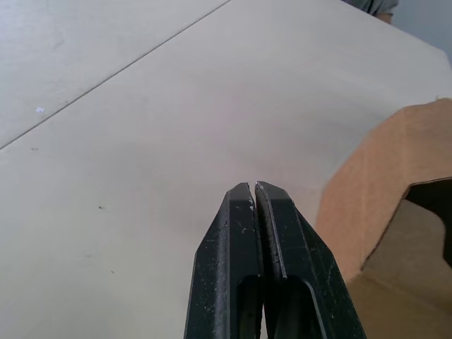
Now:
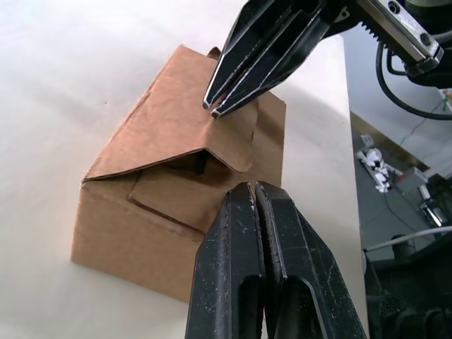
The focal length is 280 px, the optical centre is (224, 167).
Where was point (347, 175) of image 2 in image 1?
out of view
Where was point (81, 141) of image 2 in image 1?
hidden
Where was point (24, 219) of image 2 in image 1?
hidden
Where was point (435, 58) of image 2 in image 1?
out of view
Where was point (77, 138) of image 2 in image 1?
hidden
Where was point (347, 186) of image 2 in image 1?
out of view
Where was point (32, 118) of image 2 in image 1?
hidden
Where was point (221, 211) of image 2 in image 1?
on the gripper
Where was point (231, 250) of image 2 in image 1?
on the gripper
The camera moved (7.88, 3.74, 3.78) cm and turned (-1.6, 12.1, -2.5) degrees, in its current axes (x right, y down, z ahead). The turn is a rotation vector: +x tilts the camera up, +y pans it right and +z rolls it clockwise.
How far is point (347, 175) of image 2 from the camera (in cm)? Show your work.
Match in image 1: out of view, so can't triangulate
Depth ≈ 24.9 cm
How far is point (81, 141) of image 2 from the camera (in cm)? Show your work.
Match in image 1: hidden, so can't triangulate
Depth ≈ 15.5 cm
